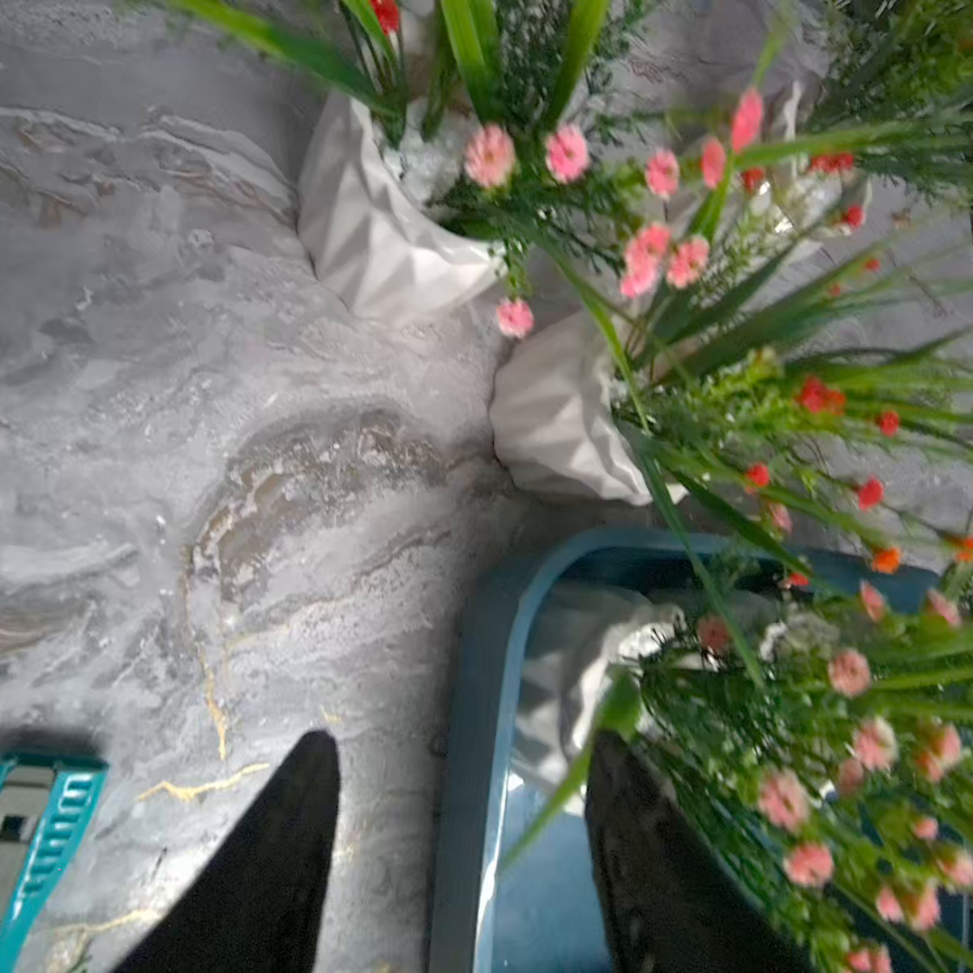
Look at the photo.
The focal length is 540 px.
Question: In the direction the gripper is pointing, how far off is the teal utility knife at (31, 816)? Reply in plain English.
Answer: The teal utility knife lies ahead of the gripper tips, along the gripper axis, by 4.6 centimeters.

Question: The potted gypsophila at (387, 211), left of the hand or right of it? Reply in plain English.
Answer: Measured against the claw, the potted gypsophila at (387, 211) lies left.

Question: For pointing straight at the potted gypsophila at (387, 211), is the needed shift up or down in the camera frame? Reply in plain English.
Answer: As shown by the wrist cam, the gripper reaches the potted gypsophila at (387, 211) in aim by moving up.

Question: Moving forward 7 centimeters along where it's aimed, does the hand stay short of the potted gypsophila at (387, 211)?
Answer: Yes.

